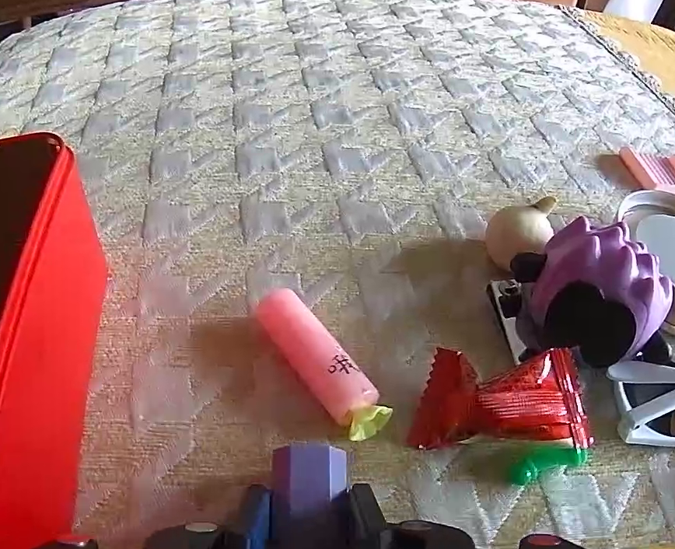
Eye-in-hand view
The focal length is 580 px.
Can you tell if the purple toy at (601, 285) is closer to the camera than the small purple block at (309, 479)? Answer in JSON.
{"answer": false}
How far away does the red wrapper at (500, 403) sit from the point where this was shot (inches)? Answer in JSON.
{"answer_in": 6.5}
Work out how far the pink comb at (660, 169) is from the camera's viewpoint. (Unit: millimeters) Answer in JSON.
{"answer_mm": 305}
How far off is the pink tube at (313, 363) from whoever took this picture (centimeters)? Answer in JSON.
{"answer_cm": 18.4}
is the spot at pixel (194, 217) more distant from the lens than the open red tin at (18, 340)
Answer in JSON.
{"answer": true}
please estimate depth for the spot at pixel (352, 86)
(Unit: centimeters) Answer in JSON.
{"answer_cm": 34.3}
